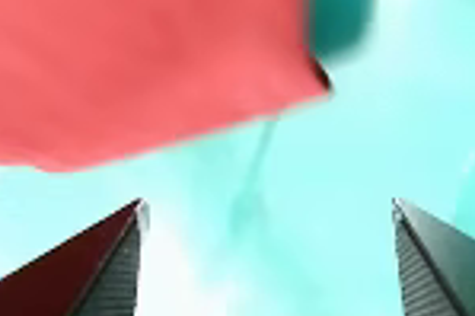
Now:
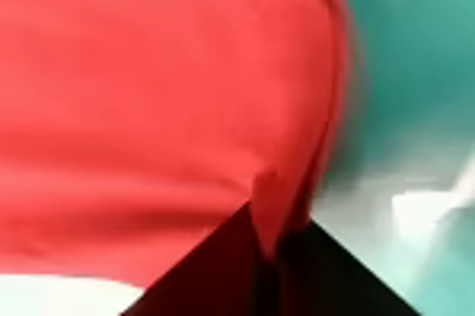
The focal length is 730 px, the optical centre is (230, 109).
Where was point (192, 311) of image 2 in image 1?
on the gripper
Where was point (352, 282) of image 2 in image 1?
on the gripper
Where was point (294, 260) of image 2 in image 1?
on the gripper
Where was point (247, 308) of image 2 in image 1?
on the gripper
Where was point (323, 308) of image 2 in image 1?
on the gripper
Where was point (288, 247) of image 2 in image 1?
on the gripper
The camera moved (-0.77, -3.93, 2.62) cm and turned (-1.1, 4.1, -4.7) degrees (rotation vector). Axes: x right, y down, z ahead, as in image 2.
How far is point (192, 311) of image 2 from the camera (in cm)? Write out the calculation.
Same point in image 1: it moves with the camera, so can't triangulate
Depth ~ 11.0 cm
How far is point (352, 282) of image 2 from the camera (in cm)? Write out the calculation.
Same point in image 1: it moves with the camera, so can't triangulate
Depth ~ 12.2 cm
